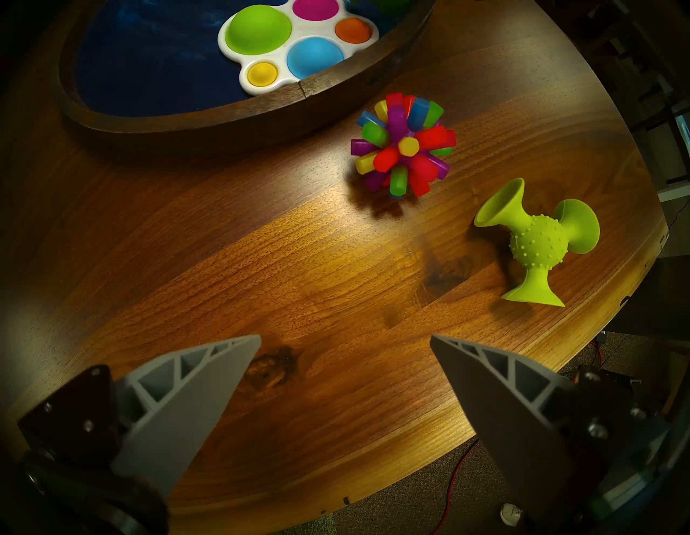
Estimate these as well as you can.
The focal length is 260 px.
The distance from the camera to the suction-cup toy at pixel [537, 243] is 0.189 metres.
The distance from the camera to point [269, 388] is 0.205 metres.
The distance from the camera to point [302, 239] is 0.212 metres.
The distance from the camera to point [131, 87] is 0.189 metres.
The distance from the camera to point [428, 339] is 0.218 metres.
The distance from the camera to point [333, 291] is 0.213 metres.
